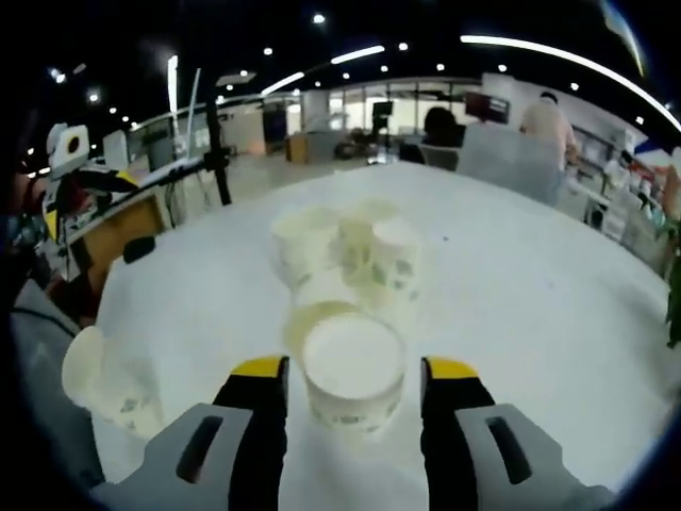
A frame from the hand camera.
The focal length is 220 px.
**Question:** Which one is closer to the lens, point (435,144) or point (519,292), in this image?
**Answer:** point (519,292)

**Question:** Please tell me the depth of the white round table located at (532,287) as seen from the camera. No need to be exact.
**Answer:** 25cm

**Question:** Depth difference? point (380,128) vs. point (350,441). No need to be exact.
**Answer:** 422cm

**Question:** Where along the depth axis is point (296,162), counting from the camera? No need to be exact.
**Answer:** 485cm

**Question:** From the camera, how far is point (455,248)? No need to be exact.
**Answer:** 34cm

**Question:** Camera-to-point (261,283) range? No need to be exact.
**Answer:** 28cm

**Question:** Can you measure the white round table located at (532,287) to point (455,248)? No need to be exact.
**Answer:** 14cm

